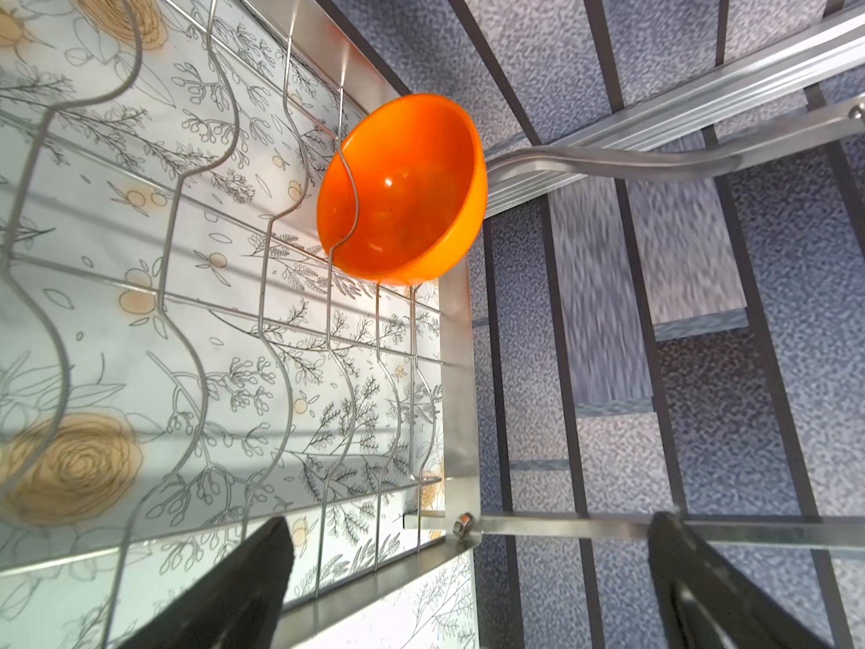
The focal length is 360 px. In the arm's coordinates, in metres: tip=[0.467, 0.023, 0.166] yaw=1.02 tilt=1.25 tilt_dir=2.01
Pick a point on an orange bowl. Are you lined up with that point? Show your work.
Orange bowl: pixel (414, 154)
Going straight down, the gripper lands at: (192, 524)
Offset right in the image ≈ 0.033 m
Offset up in the image ≈ 0.206 m
Image right, in the arm's axes = (cos(yaw), sin(yaw)) = (cos(1.02), sin(1.02)) = (0.523, 0.852)
Image up, in the arm's axes = (-sin(yaw), cos(yaw)) = (-0.852, 0.523)
Move = offset right × image right + offset up × image up = 0.033 × (0.523, 0.852) + 0.206 × (-0.852, 0.523) = (-0.158, 0.136) m
Target = tip + move = (0.467, 0.023) + (-0.158, 0.136) = (0.309, 0.159) m
Distance to move = √((-0.158)² + 0.136²) = 0.208 m
Lined up (within 0.02 m)? 0.208 ≥ 0.02, so no
